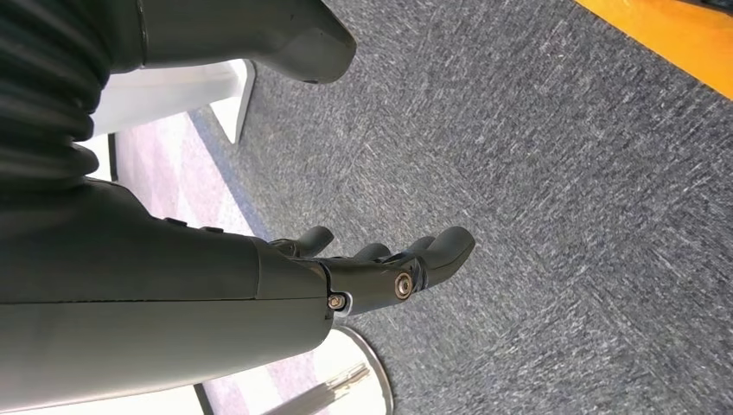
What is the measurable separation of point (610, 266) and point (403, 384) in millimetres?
537

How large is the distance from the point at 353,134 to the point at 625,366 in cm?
61.5

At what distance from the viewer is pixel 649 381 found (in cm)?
47.3

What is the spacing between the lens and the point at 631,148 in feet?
1.444

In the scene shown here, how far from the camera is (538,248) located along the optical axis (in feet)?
1.804

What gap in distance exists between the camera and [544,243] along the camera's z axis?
54.1 cm

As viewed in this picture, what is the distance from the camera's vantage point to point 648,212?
1.443 ft

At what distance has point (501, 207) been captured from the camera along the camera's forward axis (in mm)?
581

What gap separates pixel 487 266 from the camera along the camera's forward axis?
0.621 m

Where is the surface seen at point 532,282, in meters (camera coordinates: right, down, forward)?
(0.256, 0.106, 0.566)

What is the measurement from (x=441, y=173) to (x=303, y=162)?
17.04 inches

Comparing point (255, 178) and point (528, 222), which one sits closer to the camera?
point (528, 222)

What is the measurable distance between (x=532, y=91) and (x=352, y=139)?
39.3cm

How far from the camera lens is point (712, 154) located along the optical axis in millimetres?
389

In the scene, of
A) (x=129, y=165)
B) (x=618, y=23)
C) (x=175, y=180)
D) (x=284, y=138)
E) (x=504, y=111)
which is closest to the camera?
(x=618, y=23)

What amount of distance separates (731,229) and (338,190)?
2.203ft

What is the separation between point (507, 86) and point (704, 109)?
22.3 cm

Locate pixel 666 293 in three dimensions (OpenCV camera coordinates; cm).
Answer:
(36.2, 9.7, 44.3)

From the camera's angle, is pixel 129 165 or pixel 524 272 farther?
pixel 129 165

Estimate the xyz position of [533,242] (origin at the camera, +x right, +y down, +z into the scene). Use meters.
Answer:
(0.252, 0.045, 0.554)

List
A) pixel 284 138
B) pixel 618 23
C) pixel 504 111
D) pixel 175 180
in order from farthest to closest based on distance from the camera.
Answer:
pixel 175 180 → pixel 284 138 → pixel 504 111 → pixel 618 23

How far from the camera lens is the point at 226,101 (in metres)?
1.173
